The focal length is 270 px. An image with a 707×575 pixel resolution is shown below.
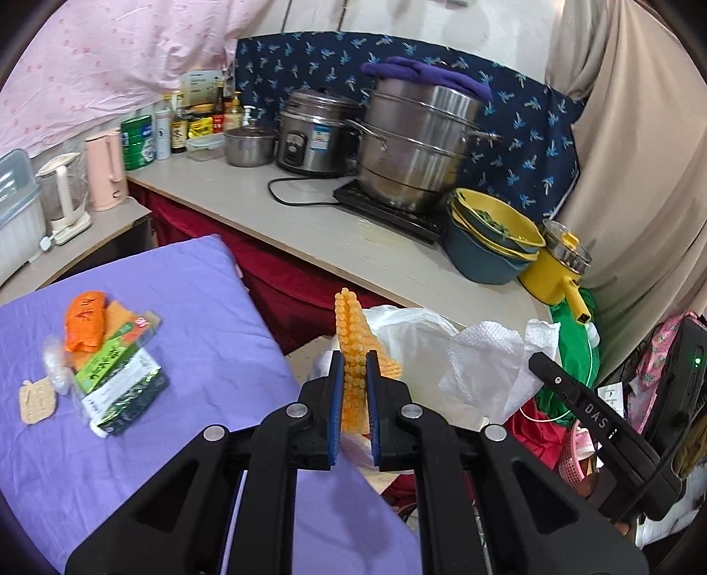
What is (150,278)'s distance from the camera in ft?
1.294

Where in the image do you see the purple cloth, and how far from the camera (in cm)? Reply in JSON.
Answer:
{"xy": [212, 319], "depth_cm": 37.9}

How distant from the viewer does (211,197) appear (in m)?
0.587

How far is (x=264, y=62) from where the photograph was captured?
31.85 inches

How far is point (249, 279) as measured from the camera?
0.666 meters

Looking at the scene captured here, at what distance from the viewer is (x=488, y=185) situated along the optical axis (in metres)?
0.791

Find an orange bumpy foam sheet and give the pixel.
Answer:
(351, 336)

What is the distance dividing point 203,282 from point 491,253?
0.539 meters

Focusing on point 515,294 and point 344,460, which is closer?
point 344,460

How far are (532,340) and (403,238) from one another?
460 mm

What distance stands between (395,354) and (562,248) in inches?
18.08

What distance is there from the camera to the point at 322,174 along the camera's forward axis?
778 millimetres

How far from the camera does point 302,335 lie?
2.434 ft

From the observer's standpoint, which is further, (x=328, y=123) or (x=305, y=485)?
(x=328, y=123)

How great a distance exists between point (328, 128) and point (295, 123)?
9.9cm

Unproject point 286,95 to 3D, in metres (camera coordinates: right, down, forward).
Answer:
(-0.281, -0.793, 0.901)

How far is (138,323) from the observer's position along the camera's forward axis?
29.7cm

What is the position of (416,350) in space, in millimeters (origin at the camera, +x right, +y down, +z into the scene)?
(113, 115, 481)

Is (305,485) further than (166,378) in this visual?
No
